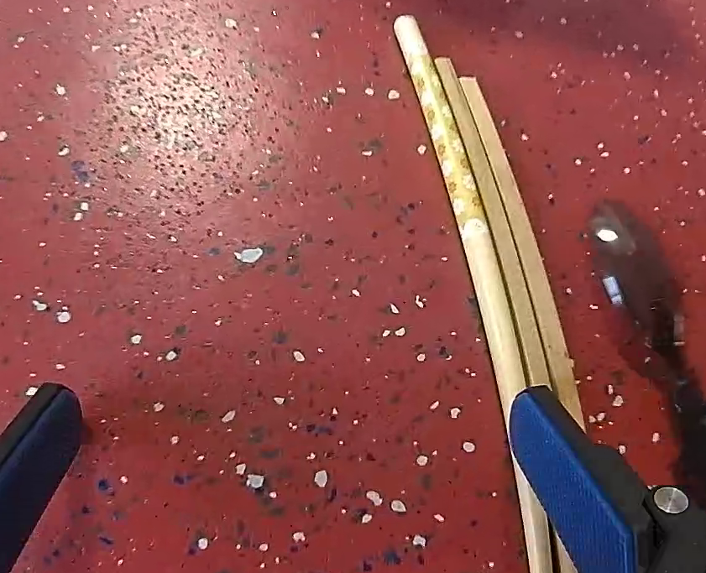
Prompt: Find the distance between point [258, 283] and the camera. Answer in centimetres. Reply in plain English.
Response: Point [258, 283] sits about 12.8 centimeters away.

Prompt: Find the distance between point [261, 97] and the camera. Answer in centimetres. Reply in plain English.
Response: Point [261, 97] sits about 14.7 centimeters away.

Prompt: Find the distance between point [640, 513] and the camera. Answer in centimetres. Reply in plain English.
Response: Point [640, 513] sits about 7.0 centimeters away.

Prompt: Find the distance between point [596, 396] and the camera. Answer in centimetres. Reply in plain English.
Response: Point [596, 396] sits about 13.5 centimeters away.

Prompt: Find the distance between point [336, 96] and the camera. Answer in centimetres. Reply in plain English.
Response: Point [336, 96] sits about 15.1 centimeters away.

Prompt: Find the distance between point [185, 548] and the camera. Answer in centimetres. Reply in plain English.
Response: Point [185, 548] sits about 10.5 centimeters away.

